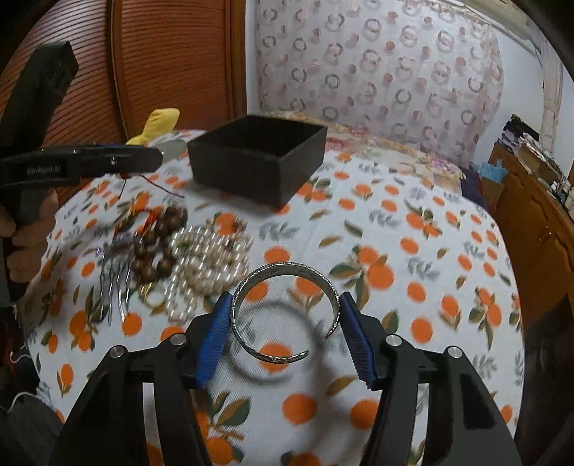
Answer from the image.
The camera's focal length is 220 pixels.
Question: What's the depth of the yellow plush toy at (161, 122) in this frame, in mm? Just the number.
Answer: 511

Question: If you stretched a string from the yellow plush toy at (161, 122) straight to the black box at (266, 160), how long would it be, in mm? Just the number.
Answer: 559

